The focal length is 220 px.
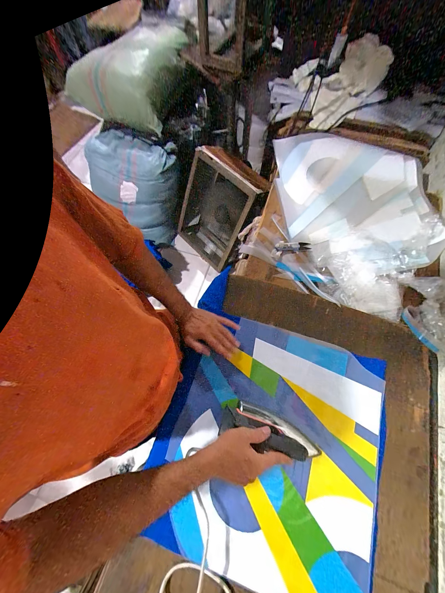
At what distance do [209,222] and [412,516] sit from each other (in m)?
1.621

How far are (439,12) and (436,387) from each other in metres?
0.995

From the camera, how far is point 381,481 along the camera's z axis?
0.495 metres

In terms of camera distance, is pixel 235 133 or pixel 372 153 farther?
pixel 235 133

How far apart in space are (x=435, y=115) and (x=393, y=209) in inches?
20.92

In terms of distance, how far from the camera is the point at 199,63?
1123mm

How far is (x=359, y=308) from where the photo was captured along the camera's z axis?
652 mm

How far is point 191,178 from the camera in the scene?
132.4 cm

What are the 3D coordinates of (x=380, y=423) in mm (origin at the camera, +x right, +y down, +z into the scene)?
(384, 310, 525)

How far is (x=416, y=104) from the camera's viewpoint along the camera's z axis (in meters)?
0.896

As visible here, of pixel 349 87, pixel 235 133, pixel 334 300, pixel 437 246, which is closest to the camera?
pixel 334 300

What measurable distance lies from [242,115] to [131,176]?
1045 mm

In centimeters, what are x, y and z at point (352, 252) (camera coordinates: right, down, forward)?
(43.1, -14.6, 71.8)

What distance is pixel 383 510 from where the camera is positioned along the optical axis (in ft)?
1.556

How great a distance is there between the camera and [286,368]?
56.0 centimetres

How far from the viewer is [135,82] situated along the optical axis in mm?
1067

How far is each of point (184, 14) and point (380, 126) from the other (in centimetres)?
128.2

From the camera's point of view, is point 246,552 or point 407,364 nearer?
point 246,552

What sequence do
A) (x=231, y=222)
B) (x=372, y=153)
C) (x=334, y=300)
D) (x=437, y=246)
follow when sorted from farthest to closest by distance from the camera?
(x=231, y=222)
(x=372, y=153)
(x=437, y=246)
(x=334, y=300)

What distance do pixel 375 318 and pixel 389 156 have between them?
2.116 ft

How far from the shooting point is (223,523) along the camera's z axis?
0.456 metres

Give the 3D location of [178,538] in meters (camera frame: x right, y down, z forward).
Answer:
(-0.090, 0.497, 0.443)

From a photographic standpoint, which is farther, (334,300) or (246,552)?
(334,300)
